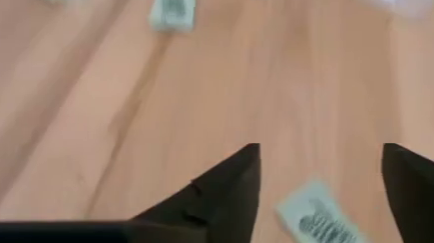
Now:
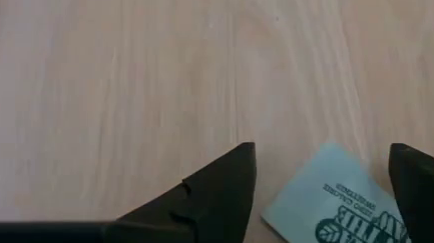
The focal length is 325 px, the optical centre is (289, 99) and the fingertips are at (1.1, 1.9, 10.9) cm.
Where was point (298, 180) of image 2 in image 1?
[294, 194]
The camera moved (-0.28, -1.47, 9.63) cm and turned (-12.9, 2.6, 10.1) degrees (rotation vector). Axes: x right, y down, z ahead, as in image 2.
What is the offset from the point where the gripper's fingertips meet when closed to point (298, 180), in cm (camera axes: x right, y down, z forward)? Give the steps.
In image 1: (294, 194)
Lens distortion: small
With the camera's turn undone = (294, 194) rotated by (12.9, -2.6, -10.1) degrees = (289, 118)
Shift in y = 118 - 180 = -62 px
Pixels from centre = 118 - 99 = 19 px
Depth = (focal length · move down - pixels from centre · move ahead) / shift = (325 · (-1.47) - 19 · 9.63) / (-62) = (-477.75 - 182.97) / (-62) = -660.72 / (-62) = 10.7 cm
Right of the camera = (x - centre x) · depth / focal length = (298 - 289) · 10.7 / 325 = 0.3 cm
Down from the camera = (y - centre y) · depth / focal length = (180 - 99) · 10.7 / 325 = 2.7 cm
Offset = (right, down, depth) - fingertips = (0.3, 2.7, 10.7) - (1.1, 1.9, 10.9) = (-0.8, 0.8, -0.2) cm
If I closed now, would that point be between the fingertips? yes
